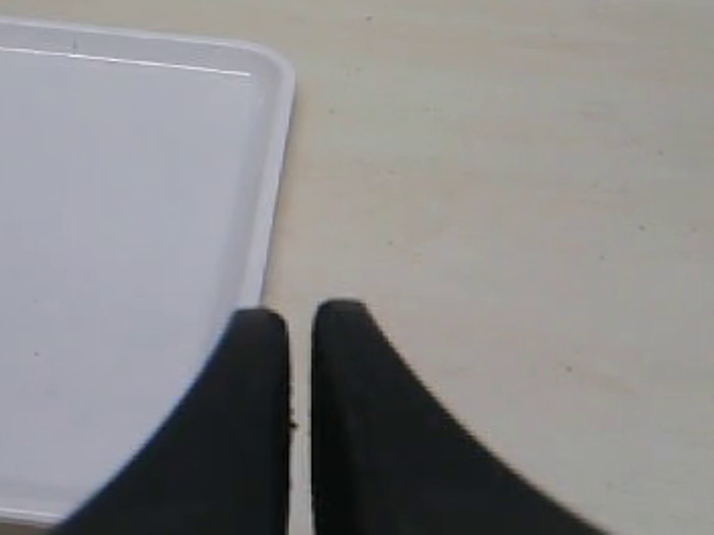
Query: Depth reading at point (239, 167)?
Result: 44.3 centimetres.
Query: Could you estimate how far point (694, 289) is from the camera?
Result: 42.1 centimetres.
Query: From this vantage point, how far off is point (611, 186)?
Result: 46.3 centimetres.
Query: Which of point (497, 35) and point (9, 241) is at the greater distance from the camera?
Result: Point (497, 35).
Query: How long would a straight line from point (497, 35) to point (239, 167) be?
Result: 18.8 centimetres.
Query: i need the depth for point (686, 273)
Result: 42.7 centimetres.
Query: What depth would a depth sensor at the camera report for point (584, 371)?
Result: 38.4 centimetres.
